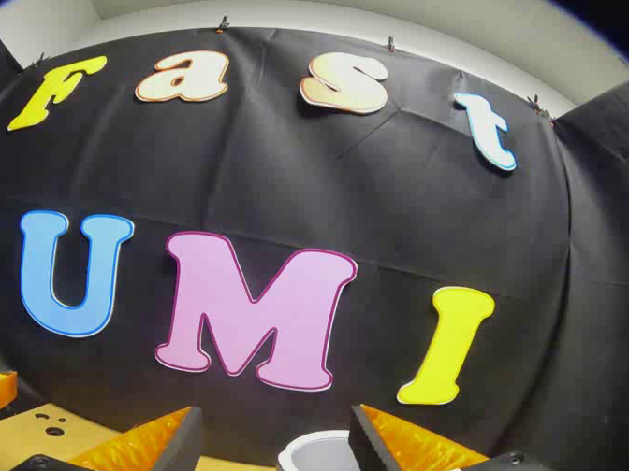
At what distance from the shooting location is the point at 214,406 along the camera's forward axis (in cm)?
52.1

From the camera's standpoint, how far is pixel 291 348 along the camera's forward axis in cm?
55.1

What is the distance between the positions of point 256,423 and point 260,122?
747 mm

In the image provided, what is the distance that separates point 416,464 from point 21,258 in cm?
81.4

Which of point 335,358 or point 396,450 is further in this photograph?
point 335,358

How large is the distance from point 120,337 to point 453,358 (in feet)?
2.498

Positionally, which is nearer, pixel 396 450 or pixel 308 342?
pixel 396 450

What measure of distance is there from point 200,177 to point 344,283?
37.6 cm

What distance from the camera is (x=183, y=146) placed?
1.849 ft

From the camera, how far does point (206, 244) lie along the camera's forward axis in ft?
1.797

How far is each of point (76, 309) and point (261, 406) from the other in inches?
19.10

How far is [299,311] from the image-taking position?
56.1 centimetres

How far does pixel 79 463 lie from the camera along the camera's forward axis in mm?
45

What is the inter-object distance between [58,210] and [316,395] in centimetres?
75.4

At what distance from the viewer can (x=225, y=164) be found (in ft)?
1.872

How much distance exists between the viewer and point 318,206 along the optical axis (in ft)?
1.923

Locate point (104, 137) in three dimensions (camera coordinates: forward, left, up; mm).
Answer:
(535, 465, 283)

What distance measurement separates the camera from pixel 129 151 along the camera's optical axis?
54.5 cm

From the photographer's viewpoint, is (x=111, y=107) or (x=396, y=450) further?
(x=111, y=107)

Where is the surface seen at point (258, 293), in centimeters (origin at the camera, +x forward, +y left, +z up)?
(55.7, 10.7, -12.7)

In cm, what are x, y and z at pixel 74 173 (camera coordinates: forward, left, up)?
(50.4, 52.5, 18.9)
